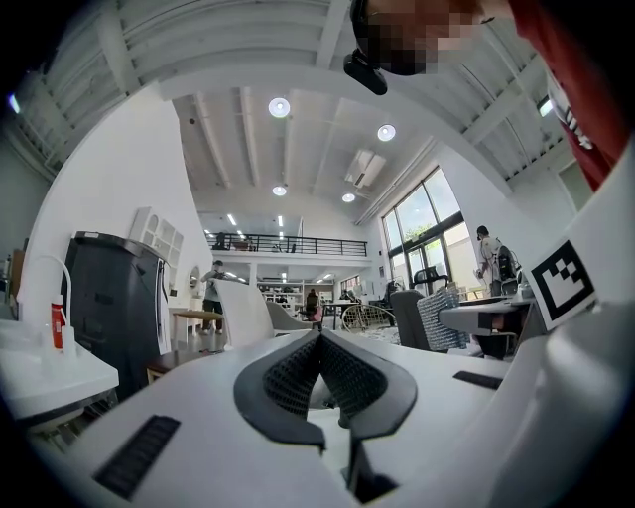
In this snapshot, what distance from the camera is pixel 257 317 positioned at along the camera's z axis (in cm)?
85.4

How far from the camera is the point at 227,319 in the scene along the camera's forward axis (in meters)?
0.582

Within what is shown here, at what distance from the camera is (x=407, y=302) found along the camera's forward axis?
0.689 metres

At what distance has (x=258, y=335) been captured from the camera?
76.9 cm

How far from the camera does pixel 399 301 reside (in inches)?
29.60

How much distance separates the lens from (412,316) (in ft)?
2.206

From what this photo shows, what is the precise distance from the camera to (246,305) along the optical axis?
794 mm

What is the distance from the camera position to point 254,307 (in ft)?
2.875

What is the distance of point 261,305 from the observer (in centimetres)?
98.6
